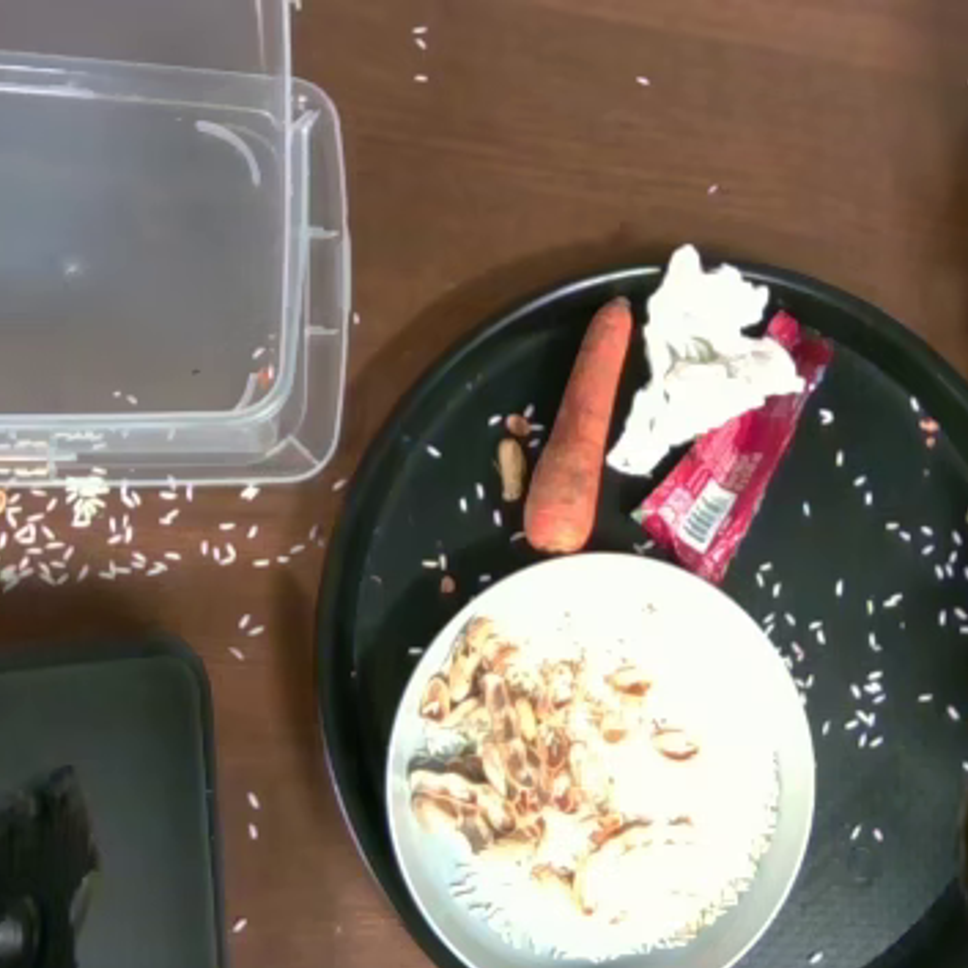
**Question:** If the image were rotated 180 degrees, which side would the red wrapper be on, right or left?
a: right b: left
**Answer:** b

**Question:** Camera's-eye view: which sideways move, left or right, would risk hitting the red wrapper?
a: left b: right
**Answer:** b

